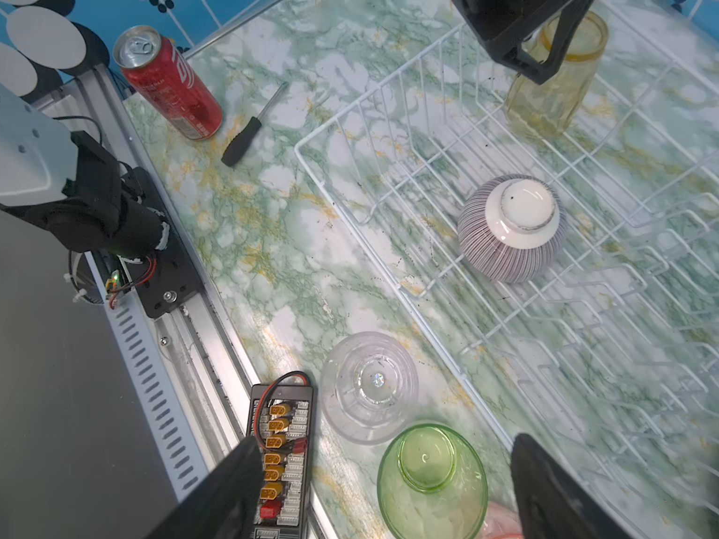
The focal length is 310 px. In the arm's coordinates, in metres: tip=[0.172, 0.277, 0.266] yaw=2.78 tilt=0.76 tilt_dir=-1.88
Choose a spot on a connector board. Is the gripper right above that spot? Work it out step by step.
Connector board: pixel (280, 519)
Going straight down, the gripper lands at: (395, 395)
Gap right in the picture ≈ -0.114 m
Gap up in the picture ≈ -0.104 m
Picture right, in the arm's axes = (cos(yaw), sin(yaw)) = (cos(2.78), sin(2.78)) = (-0.935, 0.354)
Picture up, in the arm's axes = (-sin(yaw), cos(yaw)) = (-0.354, -0.935)
Move = gap right * picture right + gap up * picture up = -0.114 * (-0.935, 0.354) + (-0.104) * (-0.354, -0.935) = (0.143, 0.057) m
Goal = tip + move = (0.172, 0.277) + (0.143, 0.057) = (0.315, 0.334) m
Distance to move = sqrt(0.143^2 + 0.057^2) = 0.154 m
Lined up (within 0.02 m)? 0.154 >= 0.02, so no
